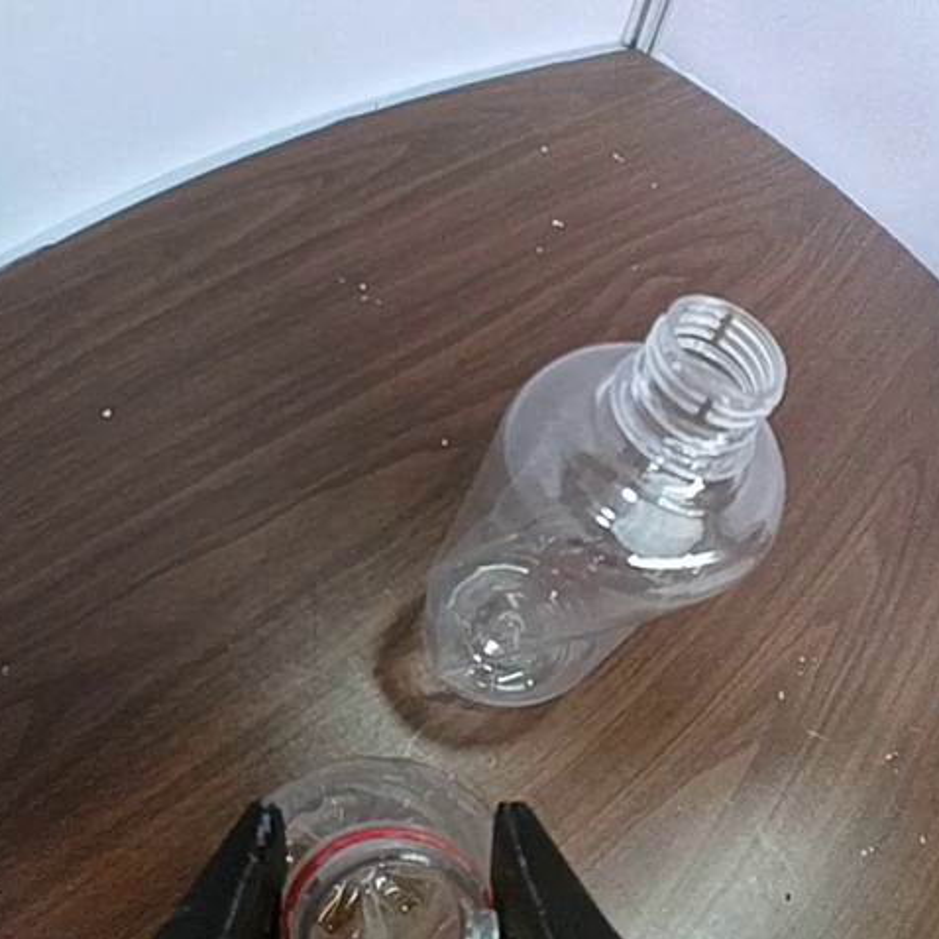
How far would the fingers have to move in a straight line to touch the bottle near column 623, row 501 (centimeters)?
7.4
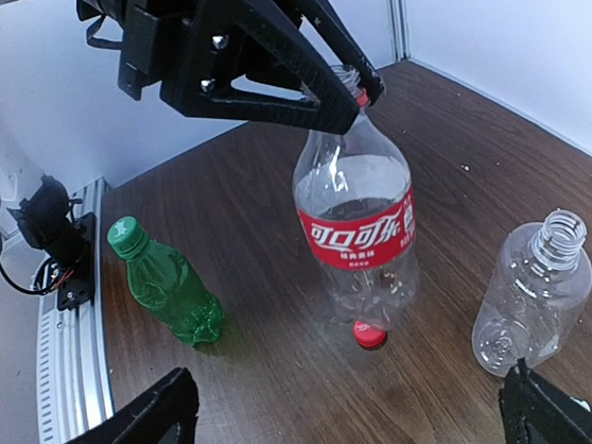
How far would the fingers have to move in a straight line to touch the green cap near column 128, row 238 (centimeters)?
22.7
